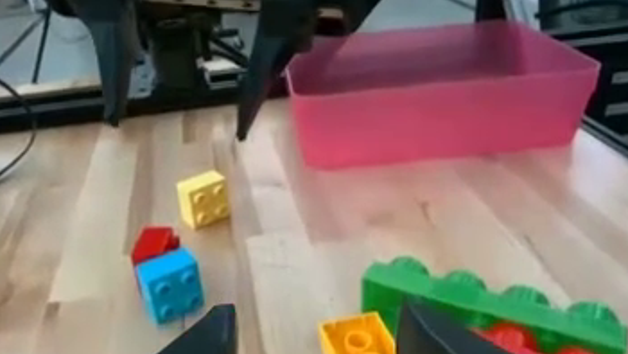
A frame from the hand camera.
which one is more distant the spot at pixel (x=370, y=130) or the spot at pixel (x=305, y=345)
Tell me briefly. The spot at pixel (x=370, y=130).
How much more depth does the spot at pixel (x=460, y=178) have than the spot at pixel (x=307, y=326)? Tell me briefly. 14.8cm more distance.
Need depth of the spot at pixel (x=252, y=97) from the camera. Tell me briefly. 32.1cm from the camera.
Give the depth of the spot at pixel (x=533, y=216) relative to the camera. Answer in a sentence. Its depth is about 41.6cm.
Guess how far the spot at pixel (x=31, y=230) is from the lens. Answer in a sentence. The depth is 42.7cm.
